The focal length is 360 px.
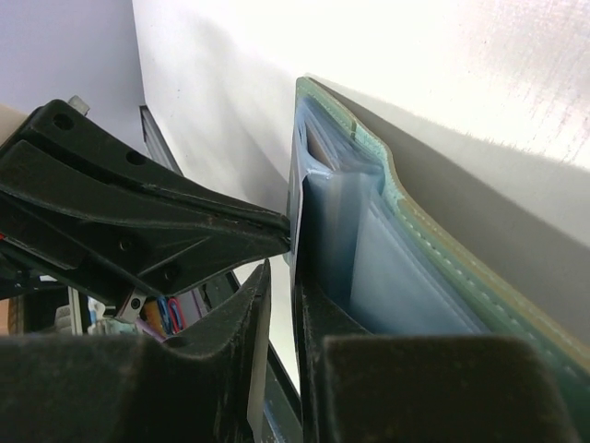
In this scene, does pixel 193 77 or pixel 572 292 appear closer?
pixel 572 292

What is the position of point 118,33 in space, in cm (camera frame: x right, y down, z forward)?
(-28.7, -30.4, 57.3)

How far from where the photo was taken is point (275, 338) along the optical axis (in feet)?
0.879

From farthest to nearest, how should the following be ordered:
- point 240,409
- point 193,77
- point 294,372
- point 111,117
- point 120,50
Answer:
point 111,117
point 120,50
point 193,77
point 294,372
point 240,409

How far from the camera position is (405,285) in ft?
0.319

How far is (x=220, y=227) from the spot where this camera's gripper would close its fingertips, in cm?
3.7

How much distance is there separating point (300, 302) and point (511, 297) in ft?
0.171

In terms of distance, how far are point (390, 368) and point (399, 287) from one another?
0.070 meters

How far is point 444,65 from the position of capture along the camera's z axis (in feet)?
0.315

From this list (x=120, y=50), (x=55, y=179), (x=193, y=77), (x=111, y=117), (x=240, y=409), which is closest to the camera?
(x=240, y=409)

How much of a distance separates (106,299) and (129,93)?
56.2 centimetres

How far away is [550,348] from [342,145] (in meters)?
0.081

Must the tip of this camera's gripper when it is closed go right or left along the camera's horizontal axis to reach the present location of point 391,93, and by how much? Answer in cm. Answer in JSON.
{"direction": "right", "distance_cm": 3.6}

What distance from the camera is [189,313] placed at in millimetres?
652

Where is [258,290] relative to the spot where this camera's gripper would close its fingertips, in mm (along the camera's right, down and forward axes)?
(-6, 1, -37)

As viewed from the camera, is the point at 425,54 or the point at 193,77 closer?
the point at 425,54

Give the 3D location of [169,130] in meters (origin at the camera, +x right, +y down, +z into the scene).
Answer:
(-0.165, -0.119, 0.463)

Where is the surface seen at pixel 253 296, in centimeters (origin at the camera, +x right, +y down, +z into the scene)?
(-1.3, 2.1, 10.6)

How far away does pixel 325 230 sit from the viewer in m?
0.120

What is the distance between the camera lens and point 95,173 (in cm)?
16.1

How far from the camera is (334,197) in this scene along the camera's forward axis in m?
0.113

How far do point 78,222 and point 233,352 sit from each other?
133 mm

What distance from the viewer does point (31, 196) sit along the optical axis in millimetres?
140

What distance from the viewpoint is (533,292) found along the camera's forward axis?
0.288ft

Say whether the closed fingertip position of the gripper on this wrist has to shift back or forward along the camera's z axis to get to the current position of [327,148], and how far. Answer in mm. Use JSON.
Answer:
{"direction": "back", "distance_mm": 28}

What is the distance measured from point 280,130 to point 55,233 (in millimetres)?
115

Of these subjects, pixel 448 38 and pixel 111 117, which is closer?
pixel 448 38
